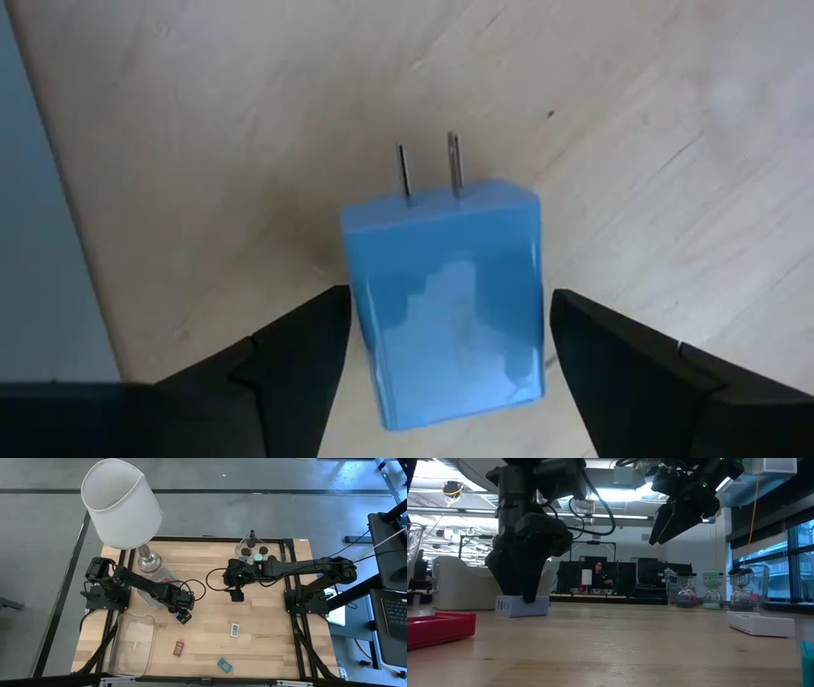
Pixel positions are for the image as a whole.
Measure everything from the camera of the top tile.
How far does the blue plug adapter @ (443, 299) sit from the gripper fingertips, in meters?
0.016
